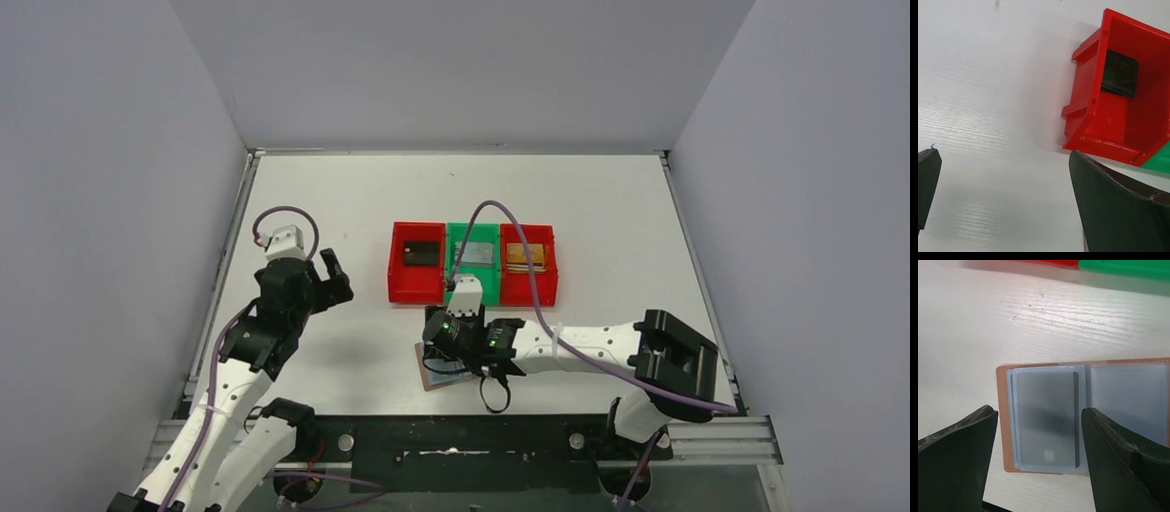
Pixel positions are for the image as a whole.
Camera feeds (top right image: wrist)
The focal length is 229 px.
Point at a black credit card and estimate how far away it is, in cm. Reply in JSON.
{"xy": [1118, 73], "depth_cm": 34.5}
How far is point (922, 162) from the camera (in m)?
0.120
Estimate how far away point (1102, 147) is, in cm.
30.1
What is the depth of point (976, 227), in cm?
29.0
